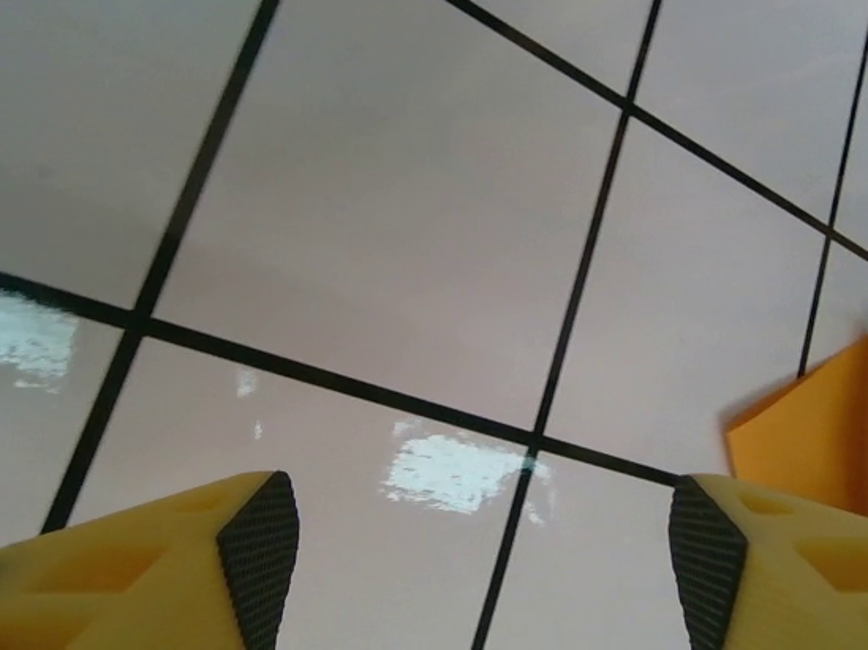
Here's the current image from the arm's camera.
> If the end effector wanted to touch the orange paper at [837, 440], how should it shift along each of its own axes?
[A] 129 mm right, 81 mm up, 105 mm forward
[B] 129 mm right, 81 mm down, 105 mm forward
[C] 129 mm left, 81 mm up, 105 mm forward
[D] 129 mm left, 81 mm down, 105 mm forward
B
